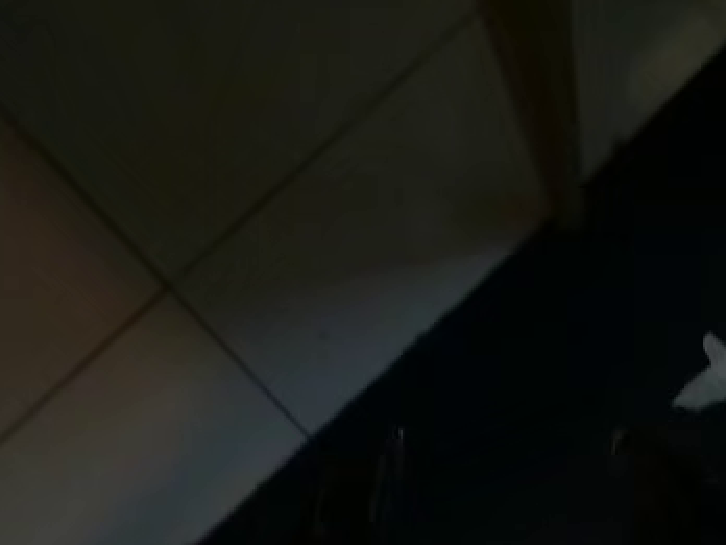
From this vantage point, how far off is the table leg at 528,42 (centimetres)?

about 45.1 cm

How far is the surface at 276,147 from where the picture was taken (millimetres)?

about 784 mm

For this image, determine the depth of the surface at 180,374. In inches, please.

about 29.3 in

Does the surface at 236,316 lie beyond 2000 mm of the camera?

no

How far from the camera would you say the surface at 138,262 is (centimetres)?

about 77.4 cm

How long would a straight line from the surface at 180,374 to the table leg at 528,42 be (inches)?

about 17.0 in

